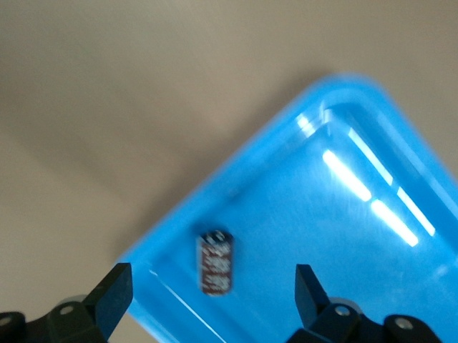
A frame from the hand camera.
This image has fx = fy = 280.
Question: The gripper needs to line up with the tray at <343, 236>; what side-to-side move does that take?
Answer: right by 0.104 m

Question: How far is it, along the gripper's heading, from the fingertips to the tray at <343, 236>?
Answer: 0.069 m

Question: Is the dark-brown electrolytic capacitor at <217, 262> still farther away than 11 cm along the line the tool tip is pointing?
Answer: no

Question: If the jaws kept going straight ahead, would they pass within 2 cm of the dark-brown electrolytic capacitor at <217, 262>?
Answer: yes

